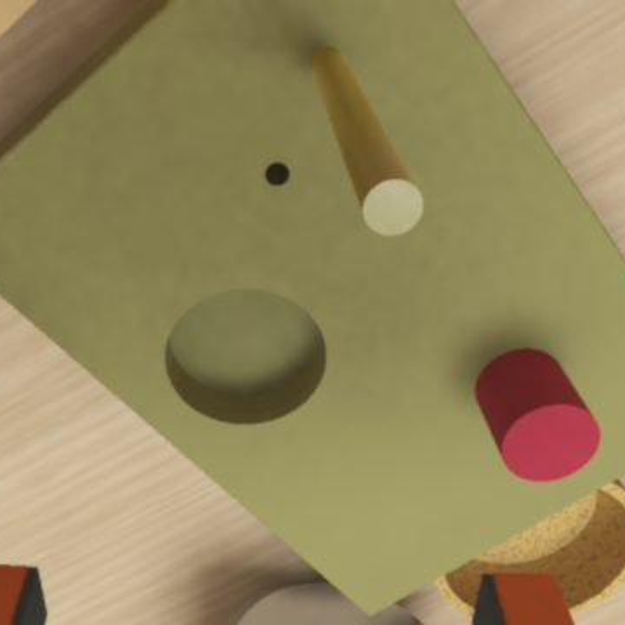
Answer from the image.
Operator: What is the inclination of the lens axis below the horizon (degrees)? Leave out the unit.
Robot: 60
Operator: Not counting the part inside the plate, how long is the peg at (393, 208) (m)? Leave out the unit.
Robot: 0.06
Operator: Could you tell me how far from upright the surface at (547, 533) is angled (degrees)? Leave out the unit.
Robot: 90
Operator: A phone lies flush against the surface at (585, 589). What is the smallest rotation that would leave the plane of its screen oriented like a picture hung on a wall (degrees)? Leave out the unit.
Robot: 5
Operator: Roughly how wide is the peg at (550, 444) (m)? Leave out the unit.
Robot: 0.02
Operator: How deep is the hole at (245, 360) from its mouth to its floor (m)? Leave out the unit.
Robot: 0.01
